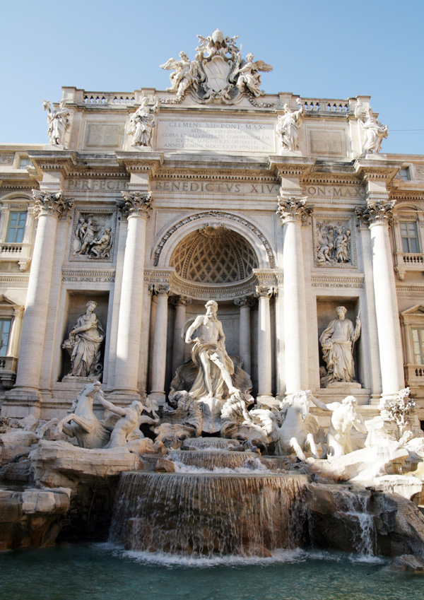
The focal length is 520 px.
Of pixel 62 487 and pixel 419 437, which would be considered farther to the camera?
pixel 419 437

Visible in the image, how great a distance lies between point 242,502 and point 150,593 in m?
3.15

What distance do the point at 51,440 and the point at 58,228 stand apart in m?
9.11

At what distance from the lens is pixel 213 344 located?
706 inches

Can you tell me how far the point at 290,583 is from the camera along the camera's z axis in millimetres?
8594

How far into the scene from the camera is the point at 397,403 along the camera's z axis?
1683 centimetres

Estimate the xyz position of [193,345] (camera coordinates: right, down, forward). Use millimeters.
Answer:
(-639, 1605, 18281)

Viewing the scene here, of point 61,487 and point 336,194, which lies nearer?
point 61,487

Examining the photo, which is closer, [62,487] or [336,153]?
[62,487]

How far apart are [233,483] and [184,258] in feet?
38.1

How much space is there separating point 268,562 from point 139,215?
12.9 m

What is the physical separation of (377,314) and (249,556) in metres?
10.9

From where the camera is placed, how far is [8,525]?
10219 millimetres

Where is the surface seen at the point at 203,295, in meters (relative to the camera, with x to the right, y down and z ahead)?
(-0.36, -0.17, 21.19)

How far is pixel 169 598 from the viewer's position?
7664 millimetres

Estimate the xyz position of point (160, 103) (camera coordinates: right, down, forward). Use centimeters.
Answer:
(-213, -804, 2109)

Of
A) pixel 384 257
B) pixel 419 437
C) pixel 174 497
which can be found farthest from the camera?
pixel 384 257

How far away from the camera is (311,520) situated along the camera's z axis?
436 inches

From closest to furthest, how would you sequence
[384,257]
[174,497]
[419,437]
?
1. [174,497]
2. [419,437]
3. [384,257]

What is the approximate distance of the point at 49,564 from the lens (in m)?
9.43

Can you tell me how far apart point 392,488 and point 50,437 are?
8574 mm

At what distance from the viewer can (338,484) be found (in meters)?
12.0

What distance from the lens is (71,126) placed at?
20875 mm
